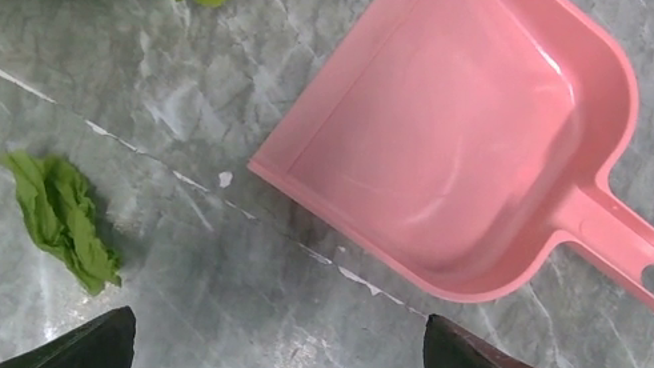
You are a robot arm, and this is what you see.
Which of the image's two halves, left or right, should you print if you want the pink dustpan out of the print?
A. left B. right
A
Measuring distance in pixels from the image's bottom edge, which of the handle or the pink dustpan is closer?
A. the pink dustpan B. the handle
B
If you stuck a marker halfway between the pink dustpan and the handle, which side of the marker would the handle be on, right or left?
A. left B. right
B
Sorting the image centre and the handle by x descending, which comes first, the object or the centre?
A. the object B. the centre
A
